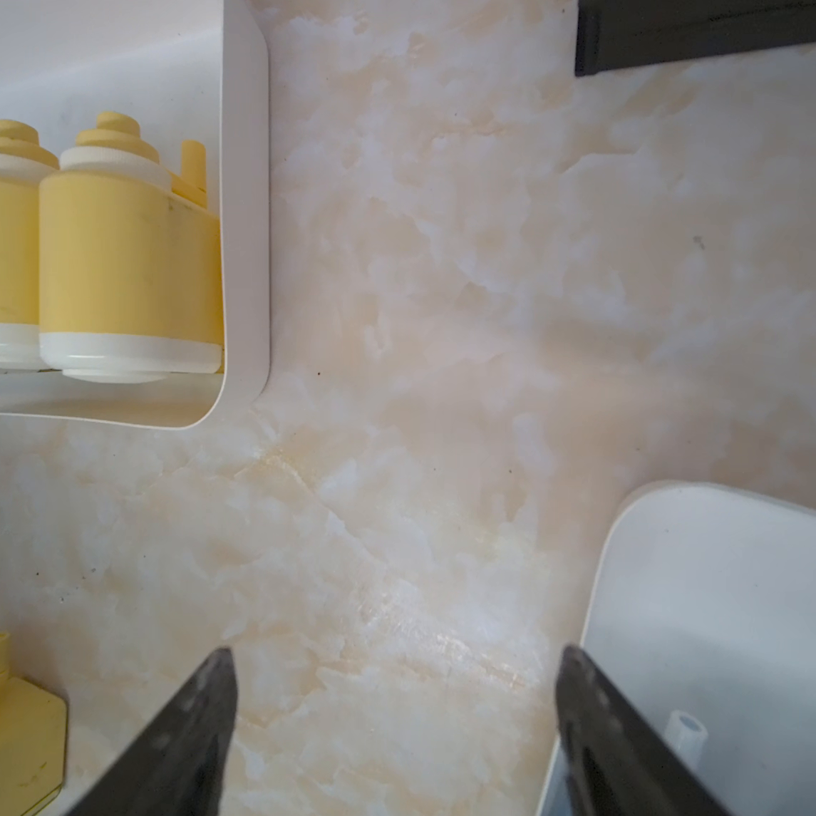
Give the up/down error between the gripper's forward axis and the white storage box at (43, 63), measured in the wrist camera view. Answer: Go 0.131 m up.
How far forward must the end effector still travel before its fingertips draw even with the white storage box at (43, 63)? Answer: Something like 0.255 m.
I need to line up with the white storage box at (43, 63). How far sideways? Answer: Looks like 0.200 m to the left.
